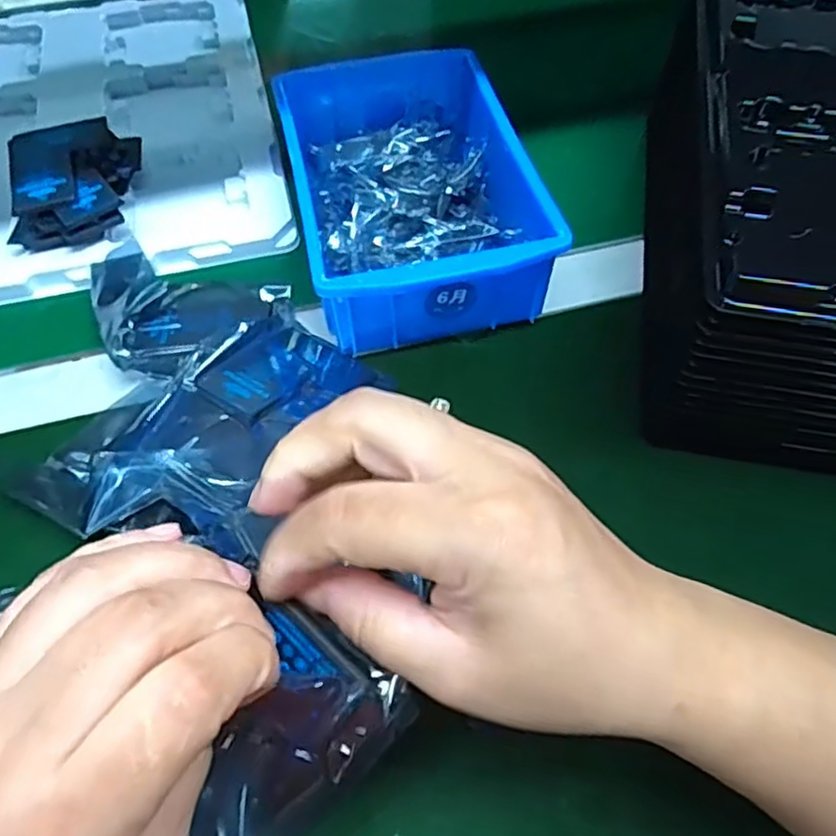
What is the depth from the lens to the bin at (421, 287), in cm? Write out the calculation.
Edges: (398, 54), (456, 336)
Real size across the line of sight ≈ 17.4 cm
Apparent size = √((456 − 398)² + (336 − 54)²) = 288 px
Focal length ≈ 670 px
Depth = focal length × real size ÷ apparent size = 670 × 17.4 ÷ 288 = 40.5 cm
